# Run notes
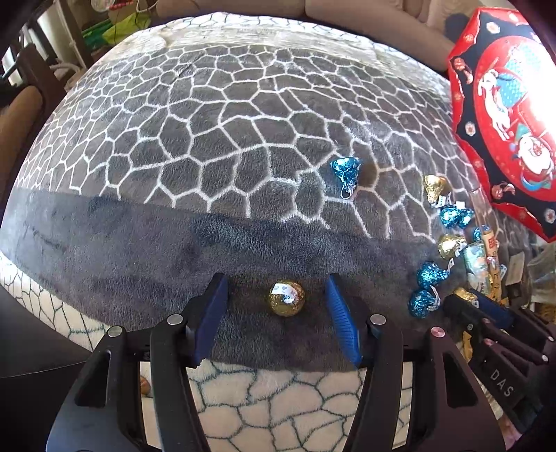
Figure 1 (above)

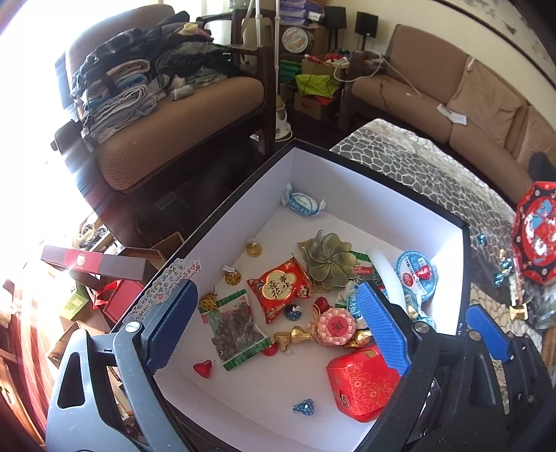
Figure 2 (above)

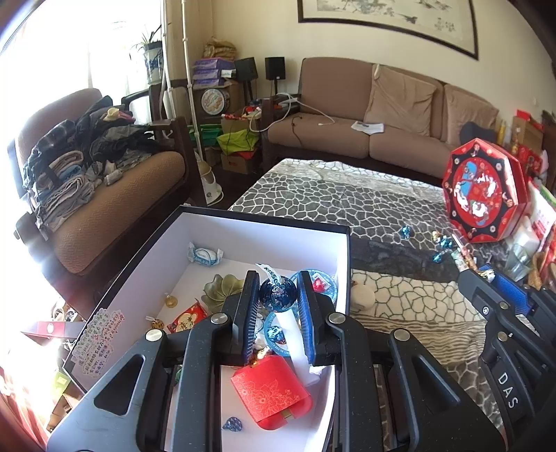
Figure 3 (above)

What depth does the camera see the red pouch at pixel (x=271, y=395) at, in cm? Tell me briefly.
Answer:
Roughly 15.5 cm from the viewpoint.
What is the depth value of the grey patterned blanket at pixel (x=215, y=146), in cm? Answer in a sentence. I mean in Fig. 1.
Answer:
That's 14.9 cm.
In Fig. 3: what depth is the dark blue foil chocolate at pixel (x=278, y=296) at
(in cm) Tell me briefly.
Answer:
Approximately 10.3 cm.
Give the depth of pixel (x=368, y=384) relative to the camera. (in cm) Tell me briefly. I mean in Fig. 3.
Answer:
Looks like 4.4 cm.
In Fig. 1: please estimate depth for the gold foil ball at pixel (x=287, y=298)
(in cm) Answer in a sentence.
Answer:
The camera is 10.1 cm from the gold foil ball at pixel (x=287, y=298).
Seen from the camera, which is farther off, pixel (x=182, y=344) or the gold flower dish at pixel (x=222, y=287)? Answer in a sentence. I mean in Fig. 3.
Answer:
The gold flower dish at pixel (x=222, y=287) is the farther one.
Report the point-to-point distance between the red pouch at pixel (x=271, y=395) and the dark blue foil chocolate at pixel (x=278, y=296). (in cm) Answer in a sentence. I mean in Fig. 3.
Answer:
I'd say 13.6 cm.
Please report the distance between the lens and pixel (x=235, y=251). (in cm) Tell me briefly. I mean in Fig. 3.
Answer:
Somewhere near 38.2 cm.
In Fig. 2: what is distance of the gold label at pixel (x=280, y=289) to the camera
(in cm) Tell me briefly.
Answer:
25.1 cm, roughly.
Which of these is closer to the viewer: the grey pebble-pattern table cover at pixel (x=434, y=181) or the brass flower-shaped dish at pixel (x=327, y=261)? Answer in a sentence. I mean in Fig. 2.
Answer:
The brass flower-shaped dish is closer to the camera.
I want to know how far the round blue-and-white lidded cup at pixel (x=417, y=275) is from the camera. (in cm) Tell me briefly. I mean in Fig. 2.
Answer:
Looks like 23.9 cm.
